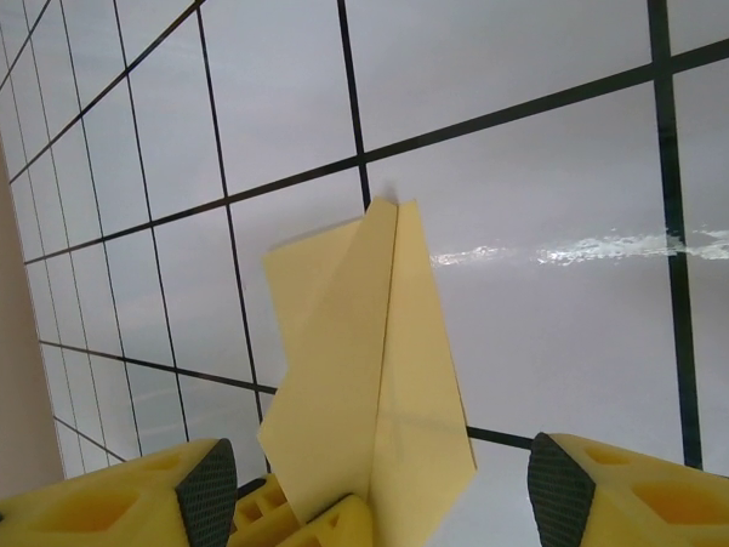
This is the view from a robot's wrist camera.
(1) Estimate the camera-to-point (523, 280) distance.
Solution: 14.2 centimetres
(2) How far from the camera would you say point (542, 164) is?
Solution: 13.3 centimetres
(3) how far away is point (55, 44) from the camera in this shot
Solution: 40.5 centimetres
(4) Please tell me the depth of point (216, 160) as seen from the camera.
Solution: 25.3 centimetres
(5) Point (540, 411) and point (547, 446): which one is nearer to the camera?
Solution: point (547, 446)
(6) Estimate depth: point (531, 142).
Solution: 13.5 centimetres
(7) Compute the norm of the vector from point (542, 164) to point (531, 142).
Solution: 0.7 centimetres
